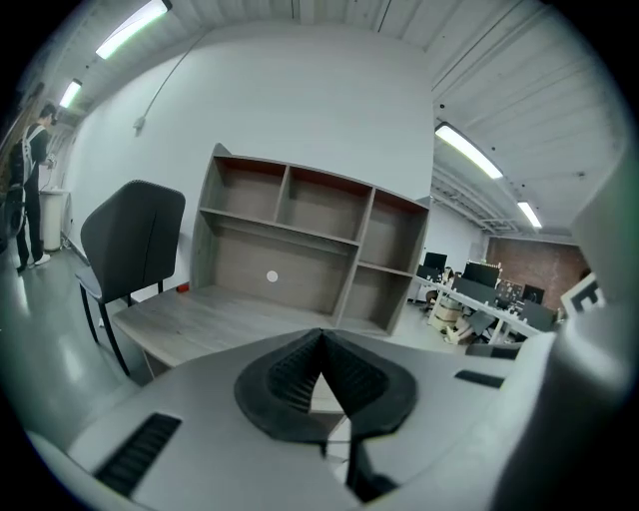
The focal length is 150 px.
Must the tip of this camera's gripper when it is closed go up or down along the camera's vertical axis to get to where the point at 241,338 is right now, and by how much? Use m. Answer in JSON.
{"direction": "down", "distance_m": 0.186}

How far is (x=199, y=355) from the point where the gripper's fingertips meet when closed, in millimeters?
375

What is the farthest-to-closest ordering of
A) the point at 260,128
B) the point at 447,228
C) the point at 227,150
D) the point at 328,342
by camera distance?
the point at 447,228
the point at 260,128
the point at 227,150
the point at 328,342

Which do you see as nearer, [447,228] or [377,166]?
[377,166]

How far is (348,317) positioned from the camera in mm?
664

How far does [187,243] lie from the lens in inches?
23.50

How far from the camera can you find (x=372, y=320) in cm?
68.2

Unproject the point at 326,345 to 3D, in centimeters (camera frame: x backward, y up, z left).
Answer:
(-9.7, -6.4, -0.6)

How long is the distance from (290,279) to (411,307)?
360.0cm

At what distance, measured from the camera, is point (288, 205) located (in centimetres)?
60.6

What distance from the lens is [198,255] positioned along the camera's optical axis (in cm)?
52.1

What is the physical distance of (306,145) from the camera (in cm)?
57.3

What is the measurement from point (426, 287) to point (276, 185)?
4288 mm

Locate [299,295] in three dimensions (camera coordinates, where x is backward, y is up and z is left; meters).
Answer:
(-0.660, -0.182, 0.089)

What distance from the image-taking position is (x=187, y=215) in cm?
58.0

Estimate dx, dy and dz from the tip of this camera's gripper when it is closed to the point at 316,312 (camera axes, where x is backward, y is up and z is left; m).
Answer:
(-0.536, -0.203, 0.021)

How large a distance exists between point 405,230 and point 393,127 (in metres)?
0.531

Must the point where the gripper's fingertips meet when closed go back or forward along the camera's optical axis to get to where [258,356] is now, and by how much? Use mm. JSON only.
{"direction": "back", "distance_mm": 45}

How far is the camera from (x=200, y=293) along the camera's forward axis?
0.510m

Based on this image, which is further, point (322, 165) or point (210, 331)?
point (322, 165)

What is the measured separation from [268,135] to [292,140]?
117 mm

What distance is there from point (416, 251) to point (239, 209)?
2.522 ft

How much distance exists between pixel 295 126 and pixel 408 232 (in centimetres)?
70.9

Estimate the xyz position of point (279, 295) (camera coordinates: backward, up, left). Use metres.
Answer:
(-0.656, -0.183, 0.180)

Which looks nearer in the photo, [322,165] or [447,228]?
[322,165]

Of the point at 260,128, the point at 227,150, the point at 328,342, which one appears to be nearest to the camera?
the point at 328,342

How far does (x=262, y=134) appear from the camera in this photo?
1.819ft
